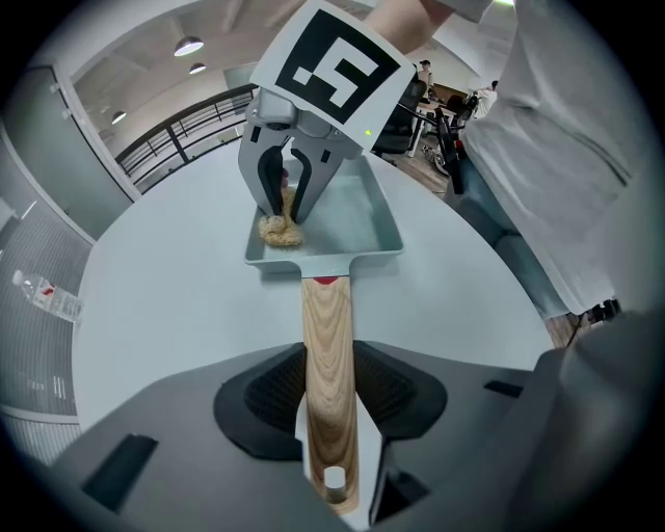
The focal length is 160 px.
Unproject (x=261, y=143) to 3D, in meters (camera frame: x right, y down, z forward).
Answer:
(-0.059, -0.106, 0.108)

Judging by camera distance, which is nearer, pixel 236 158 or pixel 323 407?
pixel 323 407

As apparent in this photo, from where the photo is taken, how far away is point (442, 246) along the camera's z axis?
0.624 ft

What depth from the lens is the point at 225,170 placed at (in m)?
0.294

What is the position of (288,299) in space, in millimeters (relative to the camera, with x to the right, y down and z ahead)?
(-43, 34, 159)

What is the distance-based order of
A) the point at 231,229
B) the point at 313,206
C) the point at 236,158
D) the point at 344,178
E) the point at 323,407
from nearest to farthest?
the point at 323,407
the point at 313,206
the point at 231,229
the point at 344,178
the point at 236,158

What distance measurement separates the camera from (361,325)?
5.76 inches

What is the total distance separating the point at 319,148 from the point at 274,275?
13.6 cm

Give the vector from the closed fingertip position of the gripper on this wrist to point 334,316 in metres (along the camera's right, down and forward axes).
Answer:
(-0.004, -0.014, 0.009)

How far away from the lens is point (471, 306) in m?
0.149

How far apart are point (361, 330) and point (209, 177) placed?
0.444 meters

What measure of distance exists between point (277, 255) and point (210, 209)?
0.181 meters

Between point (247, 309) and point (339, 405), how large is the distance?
0.126m

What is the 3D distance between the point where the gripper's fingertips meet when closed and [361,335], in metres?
0.041

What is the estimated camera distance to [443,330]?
0.455 feet

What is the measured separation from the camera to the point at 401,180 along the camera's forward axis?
259mm

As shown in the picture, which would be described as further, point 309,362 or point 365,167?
point 365,167

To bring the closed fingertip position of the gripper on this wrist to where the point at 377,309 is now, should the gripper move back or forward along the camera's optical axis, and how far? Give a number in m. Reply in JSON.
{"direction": "forward", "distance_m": 0.044}

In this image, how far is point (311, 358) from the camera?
10.6cm

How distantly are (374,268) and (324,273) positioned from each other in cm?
7.1

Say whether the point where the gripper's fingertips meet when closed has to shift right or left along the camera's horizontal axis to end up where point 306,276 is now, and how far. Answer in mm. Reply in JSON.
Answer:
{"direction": "left", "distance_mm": 28}

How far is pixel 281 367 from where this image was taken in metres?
0.077

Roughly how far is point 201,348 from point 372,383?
0.173 metres

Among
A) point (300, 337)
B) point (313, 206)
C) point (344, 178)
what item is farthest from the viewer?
point (344, 178)

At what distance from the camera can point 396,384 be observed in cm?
6.1

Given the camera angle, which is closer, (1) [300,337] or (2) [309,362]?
(2) [309,362]

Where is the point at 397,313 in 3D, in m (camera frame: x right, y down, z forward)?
(0.071, 0.048, 0.151)
